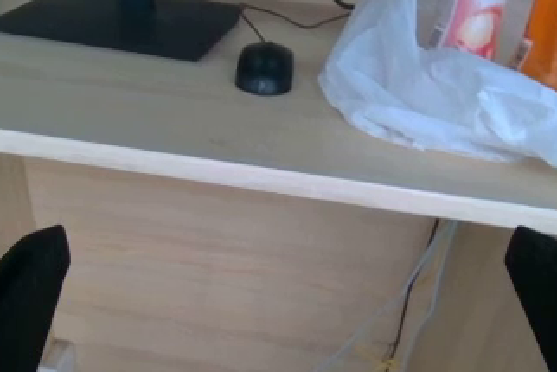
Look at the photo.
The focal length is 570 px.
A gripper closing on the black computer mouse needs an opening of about 50 mm.
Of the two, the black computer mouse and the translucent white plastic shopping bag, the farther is the black computer mouse.
